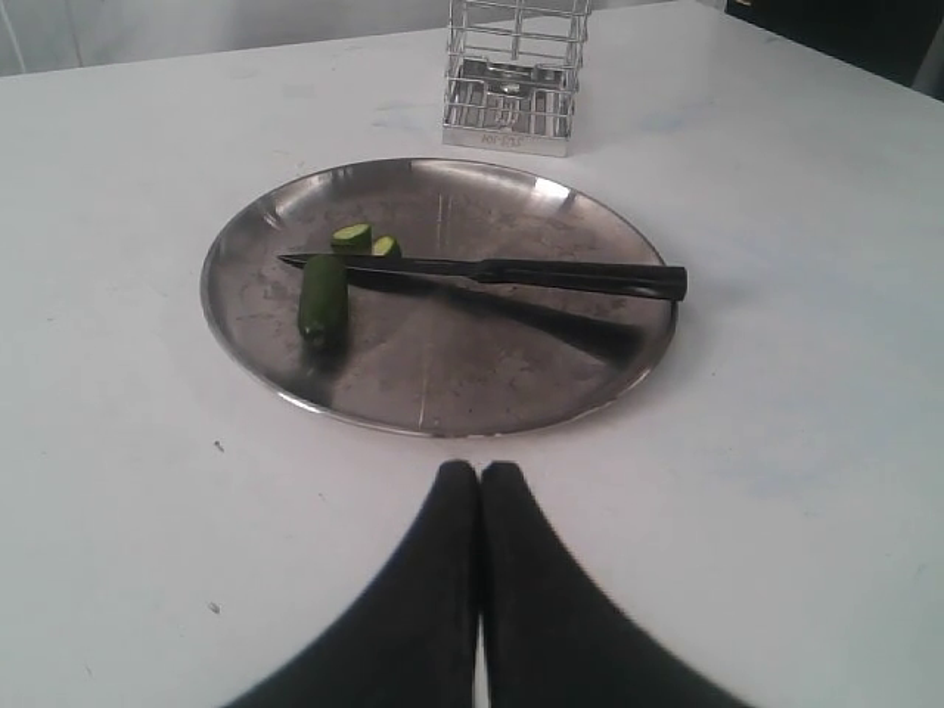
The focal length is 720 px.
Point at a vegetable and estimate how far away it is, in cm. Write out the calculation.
Pixel: (322, 303)
Endpoints: (300, 302), (347, 302)
Apparent span = 347 − 300 = 47 px
Real span ≈ 2.4 cm
Distance from the camera = focal length × real span ÷ apparent span = 720 × 2.4 ÷ 47 = 36.8 cm
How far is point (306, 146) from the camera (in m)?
0.543
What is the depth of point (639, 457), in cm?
32.7
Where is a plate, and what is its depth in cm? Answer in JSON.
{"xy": [453, 357], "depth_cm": 36.8}
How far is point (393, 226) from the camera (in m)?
0.462
